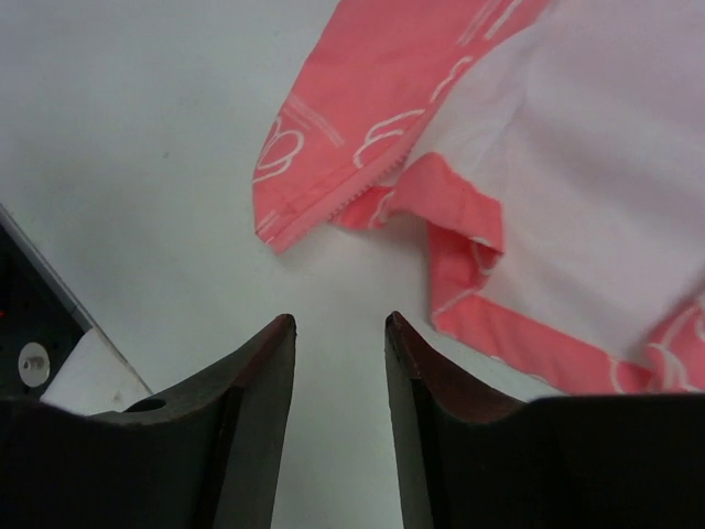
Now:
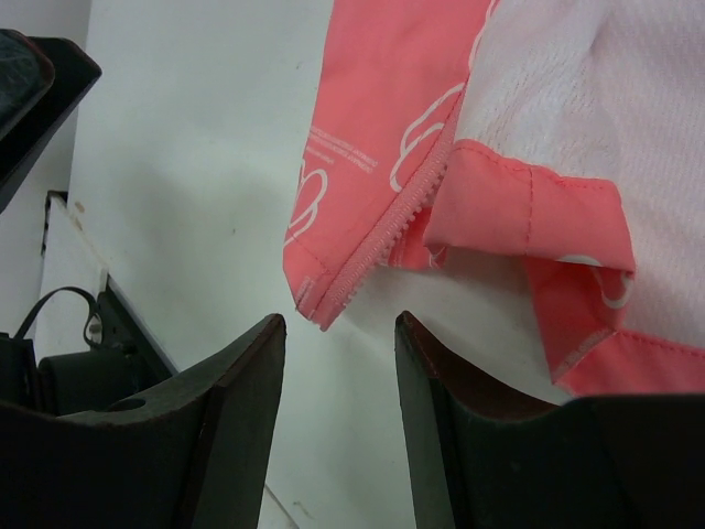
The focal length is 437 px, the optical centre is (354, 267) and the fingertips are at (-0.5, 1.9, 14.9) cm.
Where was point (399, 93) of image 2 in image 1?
[373, 96]
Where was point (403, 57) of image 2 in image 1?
[383, 73]
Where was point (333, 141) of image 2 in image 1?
[311, 113]
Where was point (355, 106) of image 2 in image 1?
[334, 92]
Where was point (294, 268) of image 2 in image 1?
[262, 201]
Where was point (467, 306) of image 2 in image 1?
[377, 261]
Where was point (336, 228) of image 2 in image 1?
[304, 181]
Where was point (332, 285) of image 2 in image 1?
[293, 222]
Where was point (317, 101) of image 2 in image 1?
[301, 76]
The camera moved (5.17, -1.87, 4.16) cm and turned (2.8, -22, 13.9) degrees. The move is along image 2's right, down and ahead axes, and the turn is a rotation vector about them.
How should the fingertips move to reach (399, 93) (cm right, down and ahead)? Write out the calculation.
Same point in image 1: (373, 96)
Lens distortion: small
Without the rotation = (373, 96) rotated by (-2.8, 22, -13.9) degrees = (505, 88)
Parallax in x = 505 - 399 = 106 px
Pixels from centre = 505 - 354 = 151 px
Depth = (focal length · move right - pixels from centre · move ahead) / parallax = (437 · 5.17 - 151 · 4.16) / 106 = (2259.29 - 628.16) / 106 = 1631.13 / 106 = 15.4 cm
Right of the camera = (x - centre x) · depth / focal length = (399 - 354) · 15.4 / 437 = 1.6 cm
Down from the camera = (y - centre y) · depth / focal length = (93 - 267) · 15.4 / 437 = -6.1 cm
From the fingertips = (right, down, depth) - fingertips = (1.6, -6.1, 15.4) - (-0.5, 1.9, 14.9) = (2.1, -8.0, 0.5) cm
Between the fingers? no
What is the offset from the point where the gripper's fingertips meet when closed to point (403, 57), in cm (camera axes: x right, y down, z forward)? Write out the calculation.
Same point in image 1: (383, 73)
Lens distortion: small
Without the rotation = (383, 73) rotated by (-2.8, 22, -13.9) degrees = (510, 61)
Parallax in x = 510 - 403 = 107 px
Pixels from centre = 510 - 354 = 156 px
Depth = (focal length · move right - pixels from centre · move ahead) / parallax = (437 · 5.17 - 156 · 4.16) / 107 = (2259.29 - 648.96) / 107 = 1610.33 / 107 = 15.0 cm
Right of the camera = (x - centre x) · depth / focal length = (403 - 354) · 15.0 / 437 = 1.7 cm
Down from the camera = (y - centre y) · depth / focal length = (57 - 267) · 15.0 / 437 = -7.2 cm
From the fingertips = (right, down, depth) - fingertips = (1.7, -7.2, 15.0) - (-0.5, 1.9, 14.9) = (2.2, -9.1, 0.1) cm
Between the fingers? no
